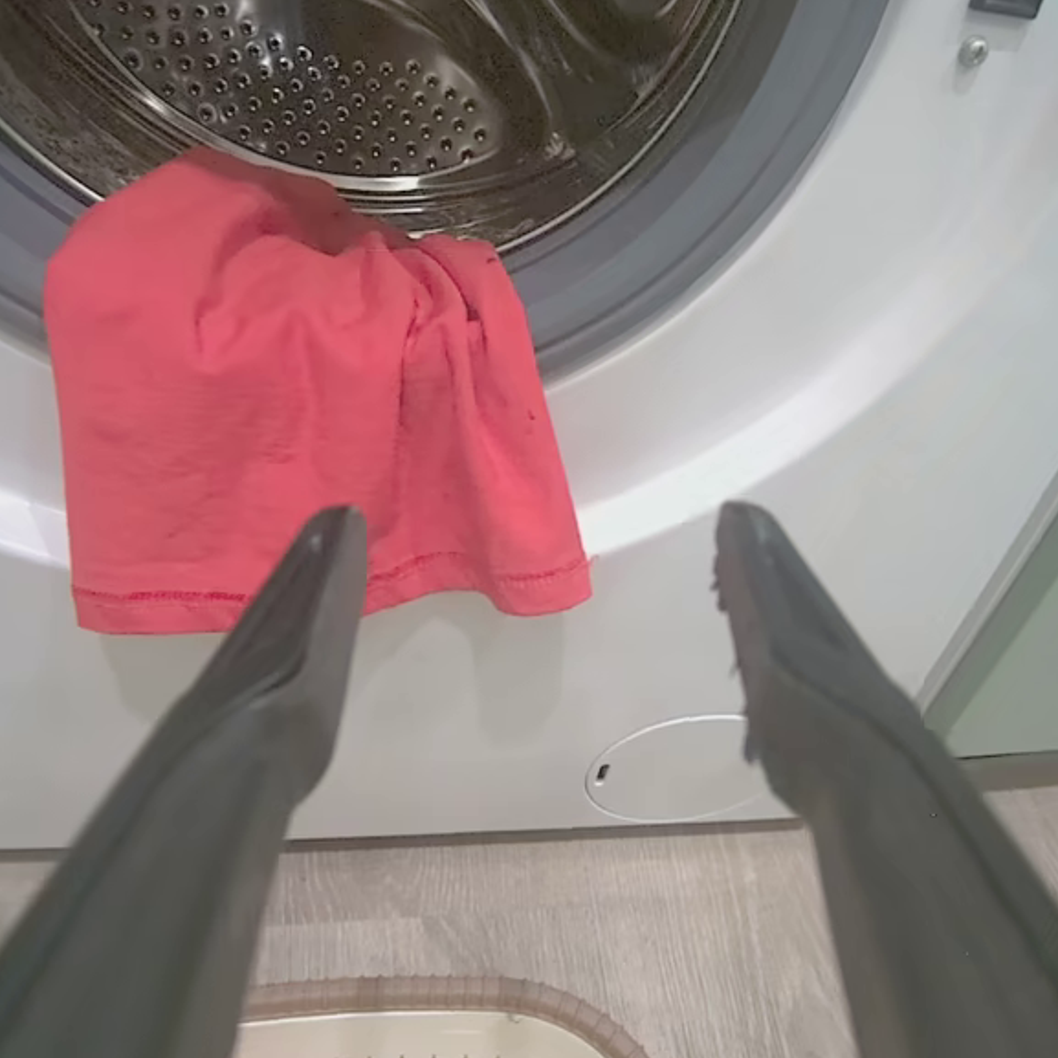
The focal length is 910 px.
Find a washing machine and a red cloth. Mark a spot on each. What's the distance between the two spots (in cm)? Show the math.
Washing machine: pixel (844, 63), depth ≈ 27.0 cm
Red cloth: pixel (290, 347), depth ≈ 30.6 cm
Difference across the image ≈ 19.5 cm
Depth difference = 30.6 - 27.0 = 3.6 cm
Straight-line distance = √(difference across the image² + depth difference²) = √(19.5² + 3.6²) = 19.8 cm
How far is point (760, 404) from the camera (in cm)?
34.4
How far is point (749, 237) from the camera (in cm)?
30.7
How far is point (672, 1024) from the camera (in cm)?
46.7
